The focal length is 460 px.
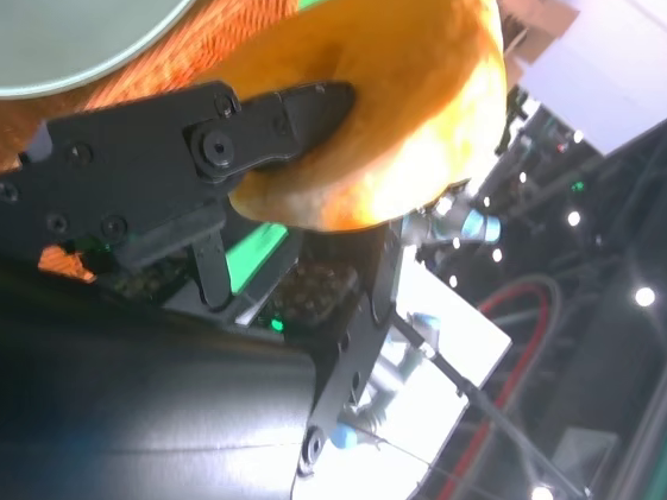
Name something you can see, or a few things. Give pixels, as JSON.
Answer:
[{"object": "orange roll", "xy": [401, 120]}]

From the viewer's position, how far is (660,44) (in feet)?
6.487

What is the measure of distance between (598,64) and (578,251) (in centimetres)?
303.3

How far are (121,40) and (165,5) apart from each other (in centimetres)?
3.0

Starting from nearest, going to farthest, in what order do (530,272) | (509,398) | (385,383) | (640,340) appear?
1. (385,383)
2. (640,340)
3. (509,398)
4. (530,272)

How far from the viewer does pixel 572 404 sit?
359.8 centimetres

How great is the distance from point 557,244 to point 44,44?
17.887 ft

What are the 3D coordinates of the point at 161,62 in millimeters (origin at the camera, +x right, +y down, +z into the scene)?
(-99, -108, 258)

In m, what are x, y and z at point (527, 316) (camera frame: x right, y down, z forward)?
(2.007, 0.689, 4.828)

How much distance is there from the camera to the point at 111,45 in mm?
231

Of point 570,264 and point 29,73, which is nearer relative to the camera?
point 29,73

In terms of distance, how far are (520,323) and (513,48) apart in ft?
11.124

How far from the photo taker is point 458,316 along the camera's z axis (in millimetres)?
2096

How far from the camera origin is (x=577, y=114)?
8.124ft

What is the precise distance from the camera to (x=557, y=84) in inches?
94.44

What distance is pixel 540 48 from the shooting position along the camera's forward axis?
210.8 cm

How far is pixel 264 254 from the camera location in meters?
1.096

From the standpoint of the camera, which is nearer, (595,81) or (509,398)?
(595,81)
